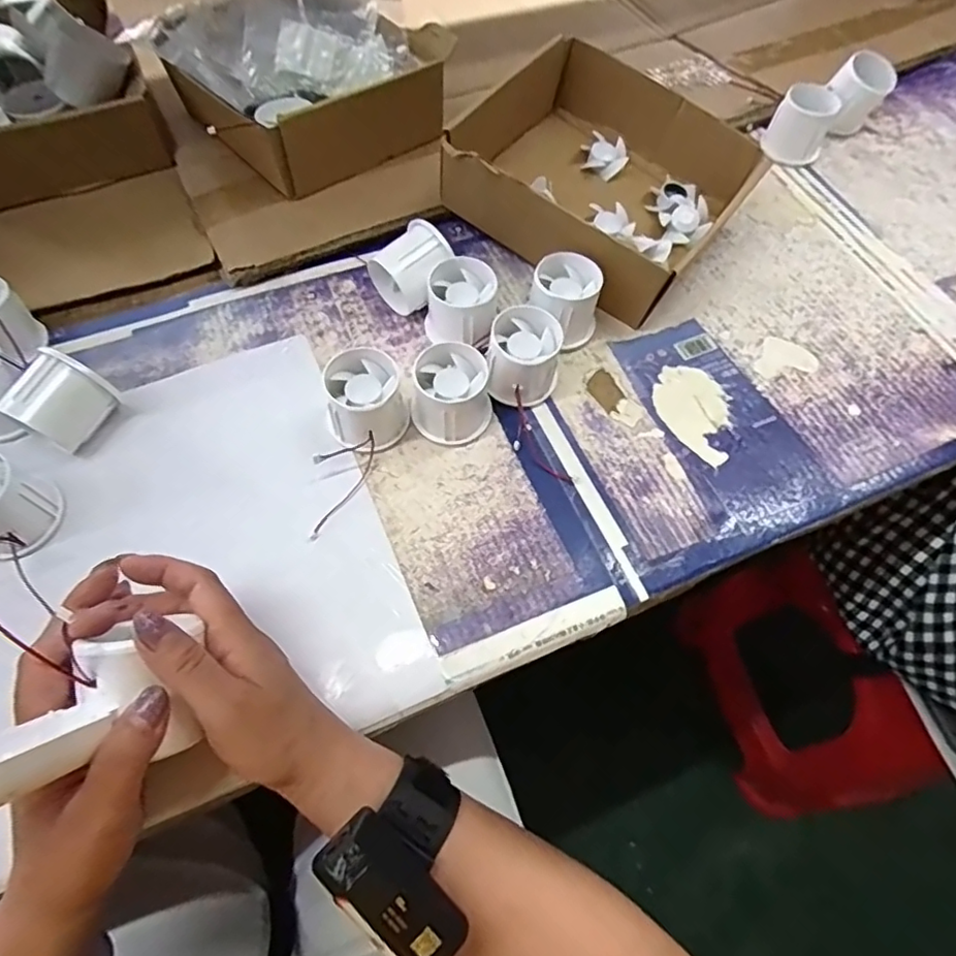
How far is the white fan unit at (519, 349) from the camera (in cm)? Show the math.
Endpoints: (527, 303), (527, 407)
Actual size ~ 7.5 cm
Size in pixels = 407 - 303 = 104 px
Focal length ~ 600 px
Distance = focal length * actual size / size in pixels = 600 * 7.5 / 104 = 43.3 cm
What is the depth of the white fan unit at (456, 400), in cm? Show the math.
Endpoints: (452, 341), (452, 446)
Actual size ~ 7.3 cm
Size in pixels = 446 - 341 = 105 px
Distance = focal length * actual size / size in pixels = 600 * 7.3 / 105 = 41.7 cm
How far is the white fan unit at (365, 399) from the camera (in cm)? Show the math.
Endpoints: (360, 346), (360, 447)
Actual size ~ 6.9 cm
Size in pixels = 447 - 346 = 101 px
Distance = focal length * actual size / size in pixels = 600 * 6.9 / 101 = 41.0 cm
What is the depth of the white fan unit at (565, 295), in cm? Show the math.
Endpoints: (565, 251), (565, 350)
Actual size ~ 7.6 cm
Size in pixels = 350 - 251 = 99 px
Distance = focal length * actual size / size in pixels = 600 * 7.6 / 99 = 46.1 cm
